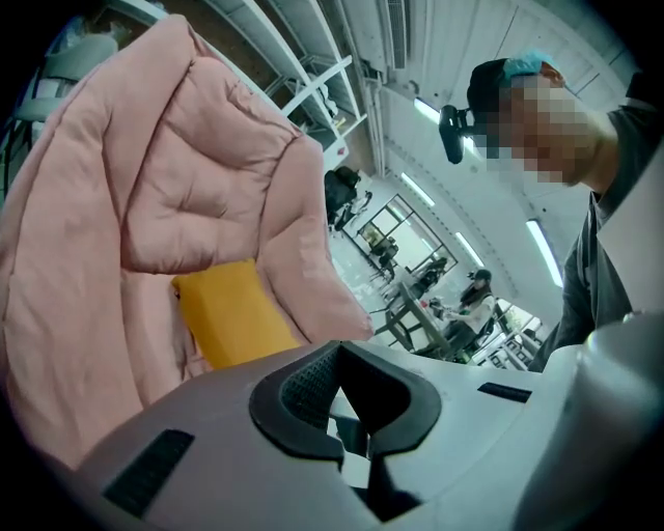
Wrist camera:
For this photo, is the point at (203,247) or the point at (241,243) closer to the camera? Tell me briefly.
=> The point at (203,247) is closer to the camera.
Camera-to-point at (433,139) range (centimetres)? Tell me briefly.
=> Roughly 228.7 centimetres from the viewpoint.
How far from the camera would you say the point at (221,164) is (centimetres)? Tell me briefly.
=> The point at (221,164) sits about 31.2 centimetres away.
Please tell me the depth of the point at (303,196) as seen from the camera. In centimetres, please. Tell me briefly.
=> Around 47.4 centimetres.
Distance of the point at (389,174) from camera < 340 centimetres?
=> No.
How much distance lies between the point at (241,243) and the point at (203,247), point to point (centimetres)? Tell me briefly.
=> Roughly 10.4 centimetres in a straight line.
